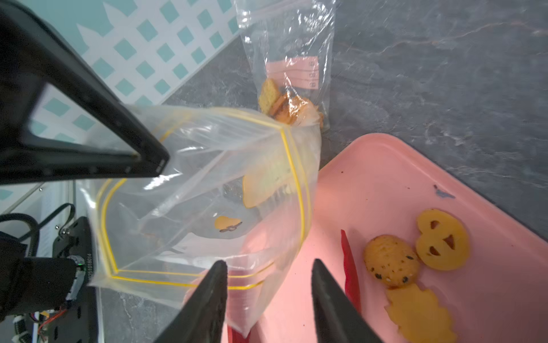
teleop check: sideways distance from claw to the resealable bag @ (x=293, y=50)?
Answer: 27 mm to the right
Gripper tips nearest to the pumpkin-face biscuit @ (x=441, y=240) or the leaf-shaped biscuit @ (x=421, y=314)?
Answer: the leaf-shaped biscuit
How far ahead of the fingertips, along the approach axis, is the resealable bag @ (x=293, y=50)?
Answer: around 210 mm
I'd like to know the vertical offset, gripper frame, from my fingers' line to the resealable bag @ (x=293, y=50).
Answer: 101 mm up
